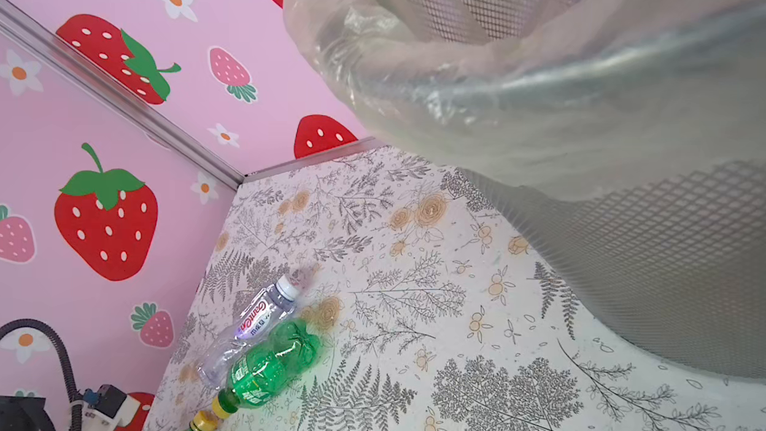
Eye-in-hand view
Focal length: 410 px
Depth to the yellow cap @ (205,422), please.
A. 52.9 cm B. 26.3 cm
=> A. 52.9 cm
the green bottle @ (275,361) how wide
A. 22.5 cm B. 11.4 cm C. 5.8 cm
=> C. 5.8 cm
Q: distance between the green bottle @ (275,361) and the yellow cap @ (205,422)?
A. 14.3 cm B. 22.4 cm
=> A. 14.3 cm
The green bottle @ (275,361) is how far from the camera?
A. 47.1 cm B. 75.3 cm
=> A. 47.1 cm
